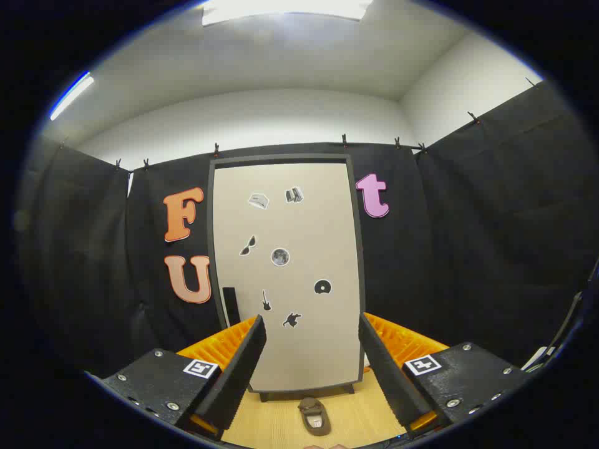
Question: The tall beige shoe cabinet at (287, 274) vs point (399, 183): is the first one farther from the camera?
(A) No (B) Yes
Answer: A

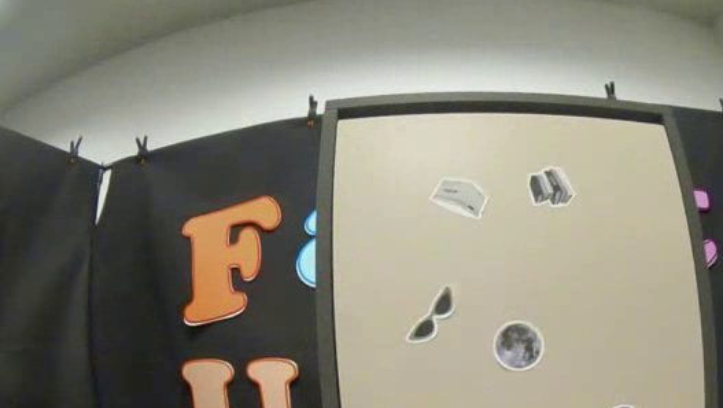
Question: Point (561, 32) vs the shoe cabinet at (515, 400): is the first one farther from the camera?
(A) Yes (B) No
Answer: A

